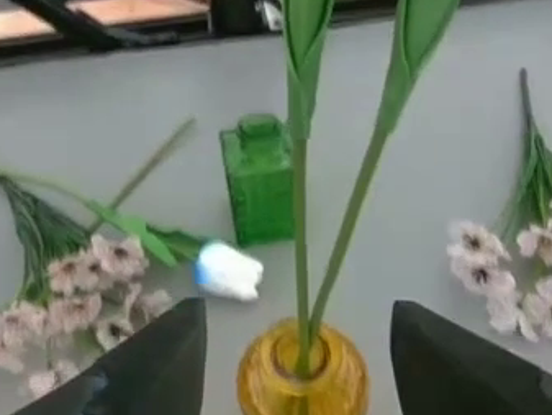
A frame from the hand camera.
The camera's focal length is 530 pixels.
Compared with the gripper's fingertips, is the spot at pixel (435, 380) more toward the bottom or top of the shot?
The spot at pixel (435, 380) is closer to the bottom edge than the gripper's fingertips.
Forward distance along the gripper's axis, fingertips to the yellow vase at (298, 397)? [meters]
It's 0.082 m.
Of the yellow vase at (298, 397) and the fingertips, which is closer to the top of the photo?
The fingertips are closer to the top edge than the yellow vase at (298, 397).
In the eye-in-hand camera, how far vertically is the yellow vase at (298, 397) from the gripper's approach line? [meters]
0.085 m down in the wrist view.
